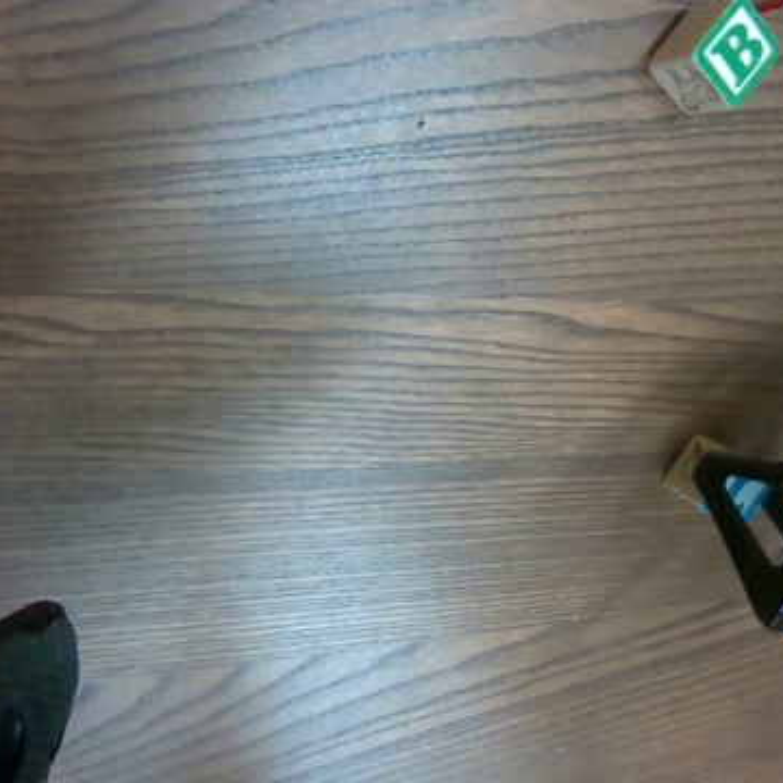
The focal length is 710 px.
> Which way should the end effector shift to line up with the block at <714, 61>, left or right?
right
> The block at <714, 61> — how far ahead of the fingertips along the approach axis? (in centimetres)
Approximately 21.8 centimetres.
